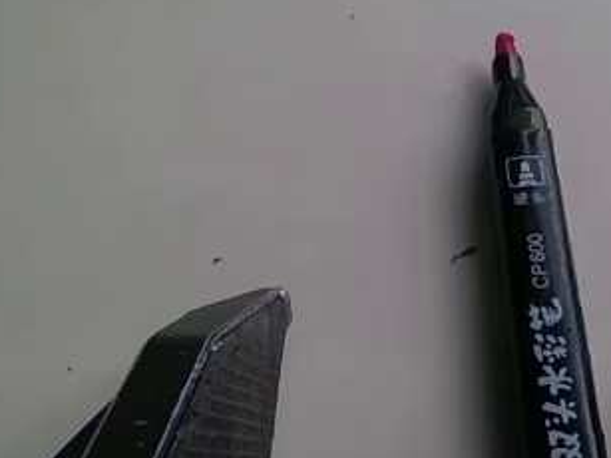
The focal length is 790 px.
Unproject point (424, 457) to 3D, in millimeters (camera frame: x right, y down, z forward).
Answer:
(15, 29, 98)

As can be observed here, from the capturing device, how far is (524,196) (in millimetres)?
106

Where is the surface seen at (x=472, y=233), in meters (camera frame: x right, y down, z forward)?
(0.025, 0.001, 0.116)

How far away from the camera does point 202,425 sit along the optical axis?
71 millimetres

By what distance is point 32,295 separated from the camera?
4.51 inches

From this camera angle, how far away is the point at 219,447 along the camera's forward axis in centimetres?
7.5

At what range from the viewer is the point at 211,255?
0.384 feet

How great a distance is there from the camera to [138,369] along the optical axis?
7.4cm

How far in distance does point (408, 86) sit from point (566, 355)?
5.8 centimetres

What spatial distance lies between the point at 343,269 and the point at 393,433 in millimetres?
26

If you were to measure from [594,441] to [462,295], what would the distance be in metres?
0.03

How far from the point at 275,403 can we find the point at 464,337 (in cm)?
2.8

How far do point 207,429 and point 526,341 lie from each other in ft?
0.14

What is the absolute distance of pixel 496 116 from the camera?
0.12 m

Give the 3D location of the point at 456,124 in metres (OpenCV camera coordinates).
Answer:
(0.025, -0.017, 0.127)

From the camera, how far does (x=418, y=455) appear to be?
3.86 inches

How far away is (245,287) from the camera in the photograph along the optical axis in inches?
4.48

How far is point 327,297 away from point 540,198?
0.03 metres
